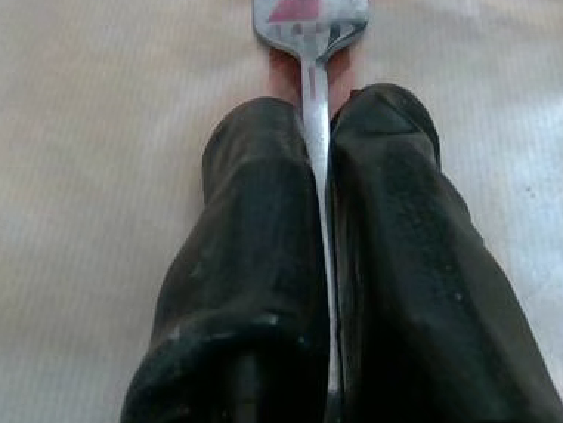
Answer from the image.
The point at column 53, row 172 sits 10.4 cm from the camera.
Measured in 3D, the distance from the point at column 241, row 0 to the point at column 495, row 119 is 5.7 cm.
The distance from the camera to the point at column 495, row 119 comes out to 10.7 cm.
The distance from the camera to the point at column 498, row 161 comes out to 10.3 cm.
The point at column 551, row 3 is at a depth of 11.9 cm.
